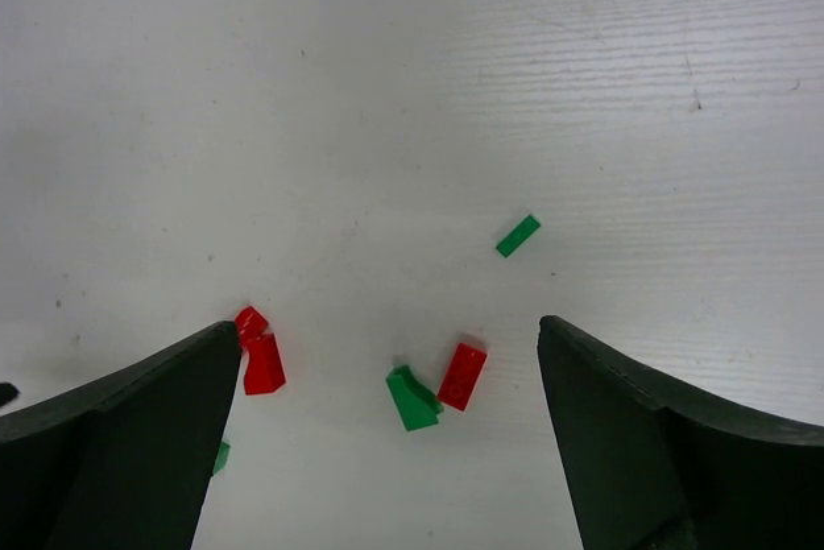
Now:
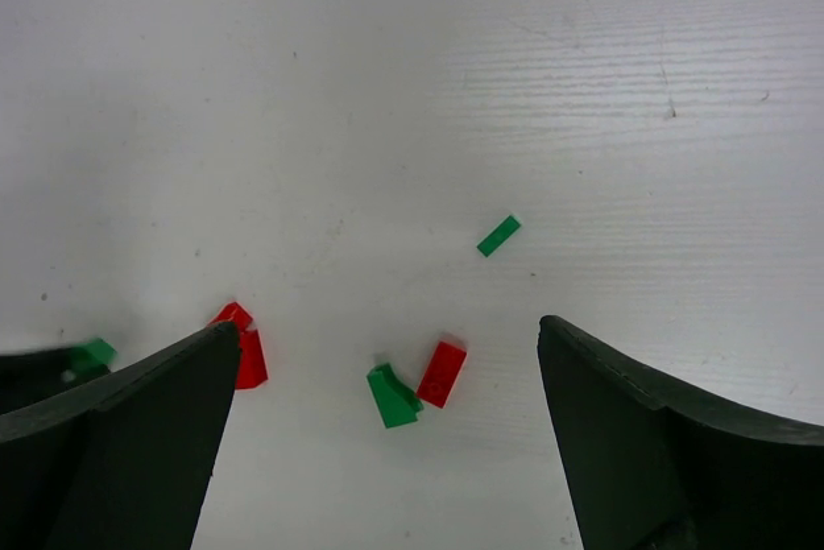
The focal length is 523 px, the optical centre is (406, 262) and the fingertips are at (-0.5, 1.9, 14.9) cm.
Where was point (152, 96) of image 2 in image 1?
[157, 100]
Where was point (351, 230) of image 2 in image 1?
[366, 231]
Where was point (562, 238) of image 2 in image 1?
[583, 236]
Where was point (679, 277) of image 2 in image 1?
[705, 275]
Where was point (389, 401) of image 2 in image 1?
[409, 404]
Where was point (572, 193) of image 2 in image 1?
[594, 190]
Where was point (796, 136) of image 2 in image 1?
out of view
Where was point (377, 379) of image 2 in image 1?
[397, 382]
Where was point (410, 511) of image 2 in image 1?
[432, 512]
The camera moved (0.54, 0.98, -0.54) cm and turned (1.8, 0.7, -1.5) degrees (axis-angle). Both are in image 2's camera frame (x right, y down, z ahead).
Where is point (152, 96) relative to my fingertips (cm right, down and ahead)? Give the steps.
Same point in image 1: (157, 100)
Lens distortion: small
Corrected for the turn = (157, 100) rotated by (-1.8, -0.7, 1.5) degrees = (156, 110)
Parallax in y = 110 - 96 = 14 px
Pixels from centre = 110 - 262 = -152 px
Depth = (focal length · move down - pixels from centre · move ahead) / parallax = (523 · 0.98 - (-152) · (-0.54)) / 14 = (512.54 - 82.08) / 14 = 430.46 / 14 = 30.7 cm
Right of the camera = (x - centre x) · depth / focal length = (152 - 406) · 30.7 / 523 = -14.9 cm
Down from the camera = (y - centre y) · depth / focal length = (96 - 262) · 30.7 / 523 = -9.7 cm
Offset = (right, down, depth) - fingertips = (-14.9, -9.7, 30.7) - (-0.5, 1.9, 14.9) = (-14.4, -11.6, 15.8) cm
Would closing now pinch that exact spot? no
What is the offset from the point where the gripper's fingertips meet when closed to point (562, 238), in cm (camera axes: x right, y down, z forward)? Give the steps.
Same point in image 1: (583, 236)
Lens distortion: small
Corrected for the turn = (583, 236) rotated by (-1.8, -0.7, 1.5) degrees = (576, 257)
Parallax in y = 257 - 238 = 19 px
Pixels from centre = 257 - 262 = -5 px
Depth = (focal length · move down - pixels from centre · move ahead) / parallax = (523 · 0.98 - (-5) · (-0.54)) / 19 = (512.54 - 2.7) / 19 = 509.84 / 19 = 26.8 cm
Right of the camera = (x - centre x) · depth / focal length = (562 - 406) · 26.8 / 523 = 8.0 cm
Down from the camera = (y - centre y) · depth / focal length = (238 - 262) · 26.8 / 523 = -1.2 cm
Offset = (right, down, depth) - fingertips = (8.0, -1.2, 26.8) - (-0.5, 1.9, 14.9) = (8.5, -3.1, 11.9) cm
Would closing now pinch that exact spot? no
